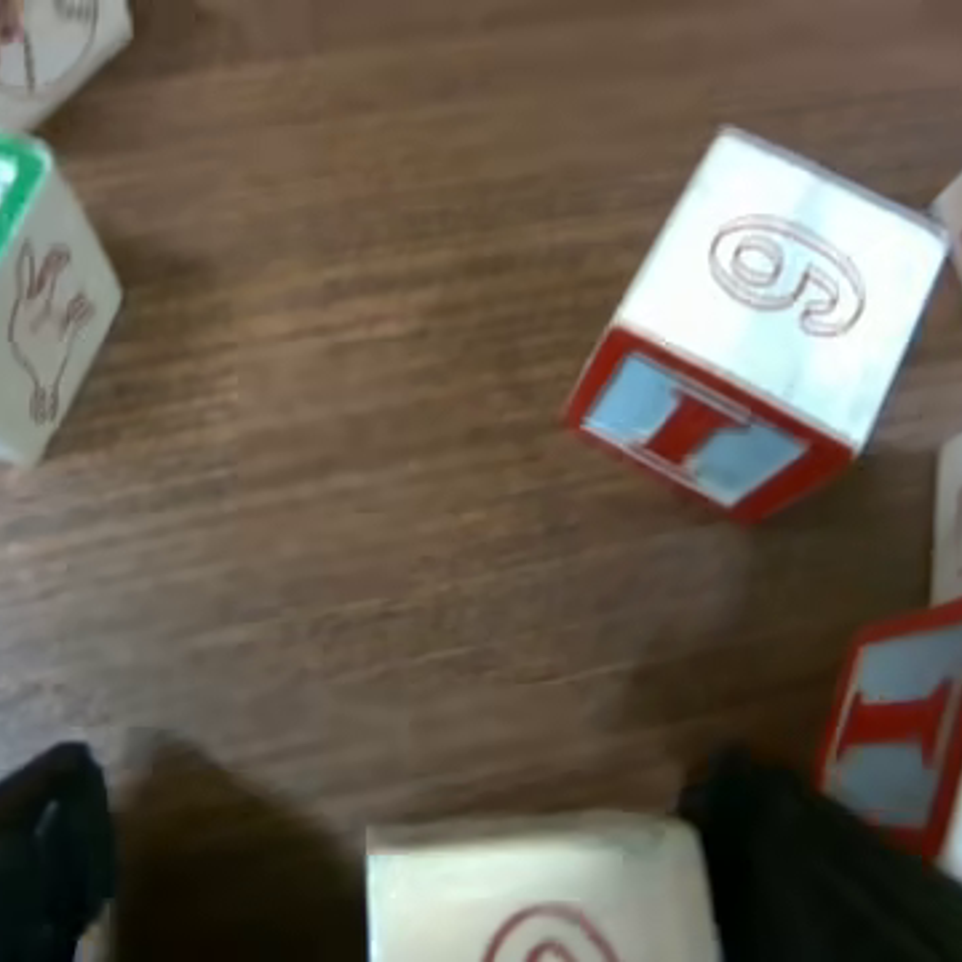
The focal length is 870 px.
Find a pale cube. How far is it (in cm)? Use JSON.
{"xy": [541, 896], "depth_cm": 7.6}
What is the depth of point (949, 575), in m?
0.111
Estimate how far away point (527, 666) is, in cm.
11.1
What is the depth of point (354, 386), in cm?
12.3
